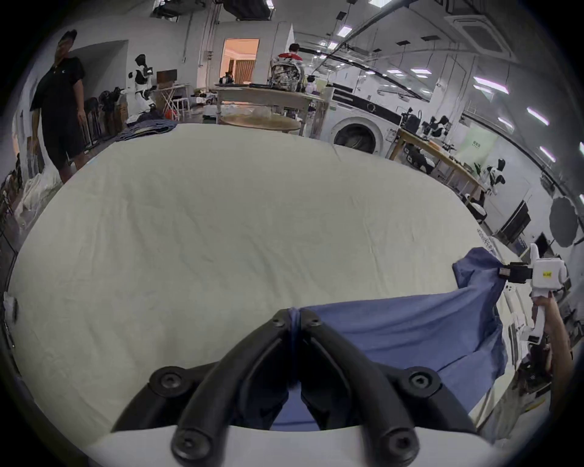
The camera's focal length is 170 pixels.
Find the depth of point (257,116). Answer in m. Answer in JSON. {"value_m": 1.407}
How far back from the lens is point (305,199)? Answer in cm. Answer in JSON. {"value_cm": 36.8}
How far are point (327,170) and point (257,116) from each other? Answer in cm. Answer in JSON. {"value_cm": 138.3}
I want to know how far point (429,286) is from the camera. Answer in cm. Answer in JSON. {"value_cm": 27.5}
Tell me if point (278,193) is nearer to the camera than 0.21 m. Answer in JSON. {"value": false}
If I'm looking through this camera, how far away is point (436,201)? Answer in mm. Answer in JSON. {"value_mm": 595}
